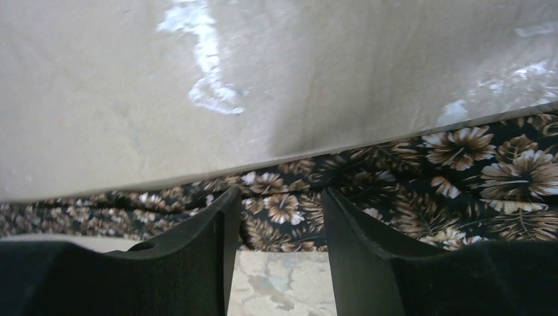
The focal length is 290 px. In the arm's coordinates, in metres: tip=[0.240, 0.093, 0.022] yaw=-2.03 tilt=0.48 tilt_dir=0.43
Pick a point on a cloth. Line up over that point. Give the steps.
Cloth: at (395, 171)
Spot straight below the gripper: (290, 177)
Error right in the picture: about 0.052 m
Error up in the picture: about 0.017 m
Picture right, in the arm's axes = (cos(yaw), sin(yaw)) = (cos(-2.03), sin(-2.03)) = (-0.443, -0.896)
Picture up, in the arm's axes = (-sin(yaw), cos(yaw)) = (0.896, -0.443)
Move = error right * picture right + error up * picture up = 0.052 * (-0.443, -0.896) + 0.017 * (0.896, -0.443) = (-0.008, -0.054) m
Target = tip + move = (0.240, 0.093) + (-0.008, -0.054) = (0.232, 0.039) m
Length of the move = sqrt((-0.008)^2 + (-0.054)^2) = 0.055 m
Already lined up (within 0.02 m)? 0.055 >= 0.02, so no
